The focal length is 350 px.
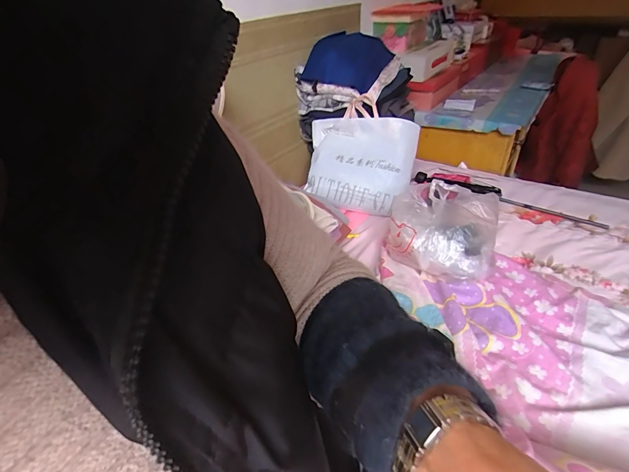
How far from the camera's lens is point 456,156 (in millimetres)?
1349

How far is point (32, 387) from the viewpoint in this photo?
10.7 cm

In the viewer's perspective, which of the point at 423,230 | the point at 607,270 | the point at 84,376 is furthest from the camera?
the point at 607,270

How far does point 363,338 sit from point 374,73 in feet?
3.370

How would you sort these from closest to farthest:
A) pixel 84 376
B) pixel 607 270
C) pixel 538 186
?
pixel 84 376 < pixel 607 270 < pixel 538 186

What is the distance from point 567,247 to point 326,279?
86.7 centimetres

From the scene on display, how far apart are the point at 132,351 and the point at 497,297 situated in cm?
72.9

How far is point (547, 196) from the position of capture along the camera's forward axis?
1059mm

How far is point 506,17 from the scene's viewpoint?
2050 mm

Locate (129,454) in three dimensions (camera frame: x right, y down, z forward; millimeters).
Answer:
(-63, 75, 120)

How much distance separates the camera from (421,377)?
15.6cm

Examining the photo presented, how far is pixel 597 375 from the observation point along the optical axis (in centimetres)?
55.7

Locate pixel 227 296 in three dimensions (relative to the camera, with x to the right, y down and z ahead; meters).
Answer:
(-0.036, 0.025, 0.144)

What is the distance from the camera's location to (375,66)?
1.075 meters

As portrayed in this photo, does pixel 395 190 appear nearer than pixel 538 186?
Yes

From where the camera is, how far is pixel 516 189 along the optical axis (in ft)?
3.581

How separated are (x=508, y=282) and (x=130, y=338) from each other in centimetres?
81.1

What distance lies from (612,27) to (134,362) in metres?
2.811

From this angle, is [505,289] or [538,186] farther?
[538,186]

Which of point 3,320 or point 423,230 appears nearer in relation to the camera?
point 3,320

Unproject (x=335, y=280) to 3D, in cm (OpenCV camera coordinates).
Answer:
(1.6, 3.4, 27.1)

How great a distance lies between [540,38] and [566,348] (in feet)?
7.724

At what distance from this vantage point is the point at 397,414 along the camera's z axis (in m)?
0.152
